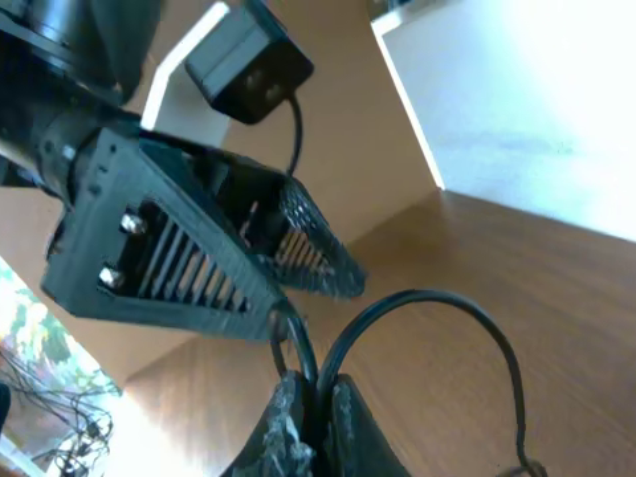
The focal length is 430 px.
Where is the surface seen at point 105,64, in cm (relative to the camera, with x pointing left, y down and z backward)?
(10.3, -8.5, -21.0)

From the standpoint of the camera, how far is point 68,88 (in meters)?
0.215

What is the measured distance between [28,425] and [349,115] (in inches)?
96.73

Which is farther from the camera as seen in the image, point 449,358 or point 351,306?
point 351,306

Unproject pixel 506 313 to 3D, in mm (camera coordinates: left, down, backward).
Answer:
(-244, 97, -549)

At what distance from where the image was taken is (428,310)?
2.063 ft

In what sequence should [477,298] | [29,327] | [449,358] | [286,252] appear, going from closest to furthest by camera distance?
[286,252] < [449,358] < [477,298] < [29,327]

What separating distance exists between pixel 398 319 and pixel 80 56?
0.541m

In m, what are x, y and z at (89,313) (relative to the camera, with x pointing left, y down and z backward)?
(0.077, 0.025, -0.146)

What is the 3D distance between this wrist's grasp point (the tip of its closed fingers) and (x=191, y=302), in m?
0.072

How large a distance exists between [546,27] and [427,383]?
0.451 m

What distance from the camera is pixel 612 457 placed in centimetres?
34.8

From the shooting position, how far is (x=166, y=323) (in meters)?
0.149

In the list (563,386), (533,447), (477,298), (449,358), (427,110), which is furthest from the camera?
(427,110)

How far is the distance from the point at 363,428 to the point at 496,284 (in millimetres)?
596

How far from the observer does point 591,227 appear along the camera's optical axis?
614mm

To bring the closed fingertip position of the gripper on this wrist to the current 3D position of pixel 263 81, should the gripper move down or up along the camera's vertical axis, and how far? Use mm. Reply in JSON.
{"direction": "up", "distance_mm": 104}

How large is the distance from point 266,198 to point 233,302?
11.2 cm

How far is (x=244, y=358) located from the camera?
75.0 centimetres

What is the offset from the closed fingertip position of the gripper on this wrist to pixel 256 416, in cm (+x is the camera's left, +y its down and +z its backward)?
(8.8, 21.5, -50.8)

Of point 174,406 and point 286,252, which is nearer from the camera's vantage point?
point 286,252

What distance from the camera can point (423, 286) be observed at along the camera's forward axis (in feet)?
2.252

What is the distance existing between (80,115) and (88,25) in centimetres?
4.1

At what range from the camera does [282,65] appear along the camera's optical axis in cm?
18.8

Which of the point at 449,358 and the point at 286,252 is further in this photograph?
the point at 449,358

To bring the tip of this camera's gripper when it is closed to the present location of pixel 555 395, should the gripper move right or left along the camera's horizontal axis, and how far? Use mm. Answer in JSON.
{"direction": "right", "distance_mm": 235}

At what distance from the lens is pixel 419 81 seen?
0.836 m
